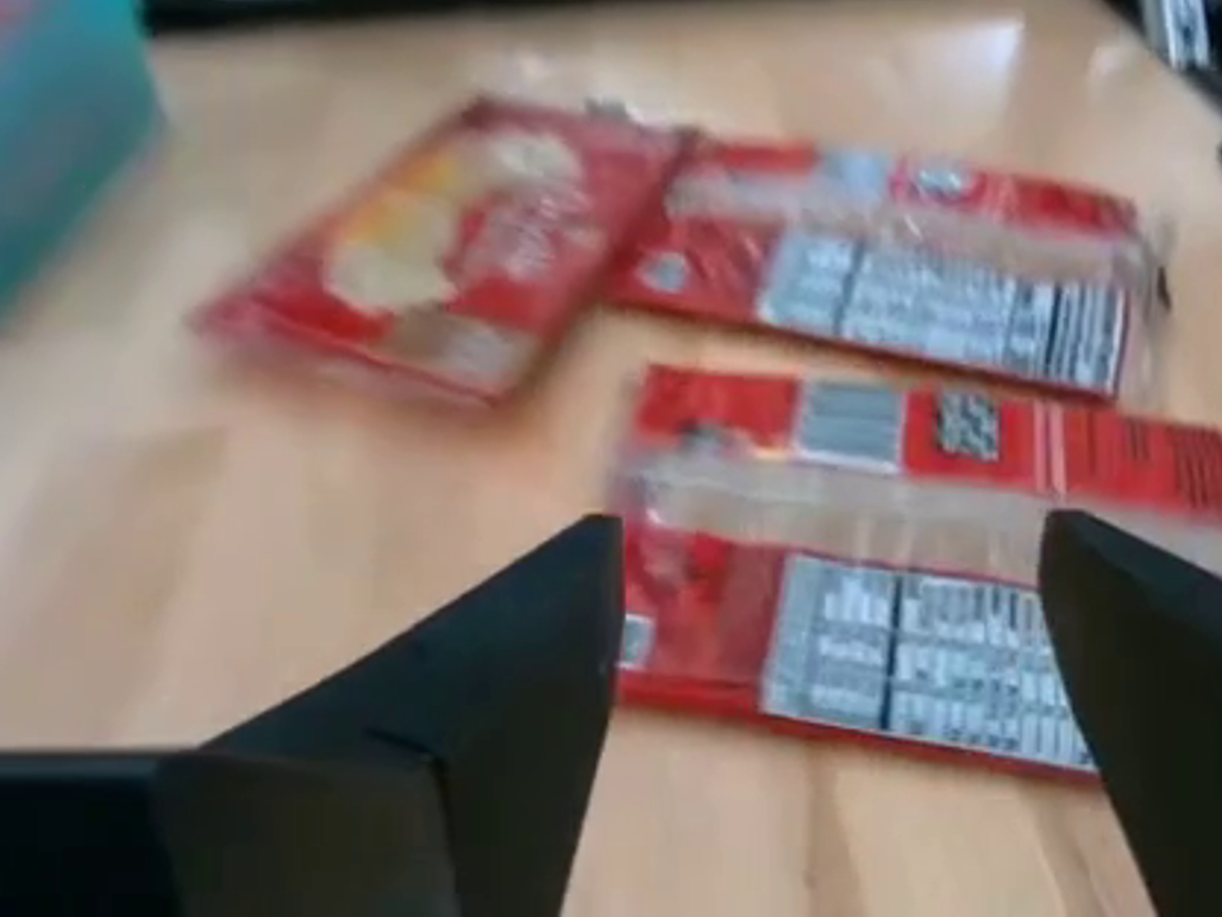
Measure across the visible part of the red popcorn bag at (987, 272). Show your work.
Physical size ≈ 16.3 cm
Edges: (668, 207), (1160, 308)
Apparent size = √((1160 - 668)² + (308 - 207)²) = 502 px
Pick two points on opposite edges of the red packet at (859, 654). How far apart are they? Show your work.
Physical size ≈ 4.0 cm
Edges: (846, 738), (874, 561)
Apparent size = √((874 - 846)² + (738 - 561)²) = 179 px
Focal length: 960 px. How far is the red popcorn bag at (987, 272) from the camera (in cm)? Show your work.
Distance = focal length · physical size / apparent size = 960 · 16.3 / 502 = 31.2 cm
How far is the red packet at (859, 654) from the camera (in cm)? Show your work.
Distance = focal length · physical size / apparent size = 960 · 4.0 / 179 = 21.5 cm
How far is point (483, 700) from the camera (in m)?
0.065
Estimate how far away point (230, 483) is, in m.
0.255
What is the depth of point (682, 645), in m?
0.208
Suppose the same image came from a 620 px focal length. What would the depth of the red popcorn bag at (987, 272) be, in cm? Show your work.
Distance = focal length · physical size / apparent size = 620 · 16.3 / 502 = 20.1 cm
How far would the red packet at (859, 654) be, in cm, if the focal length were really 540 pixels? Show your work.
Distance = focal length · physical size / apparent size = 540 · 4.0 / 179 = 12.1 cm
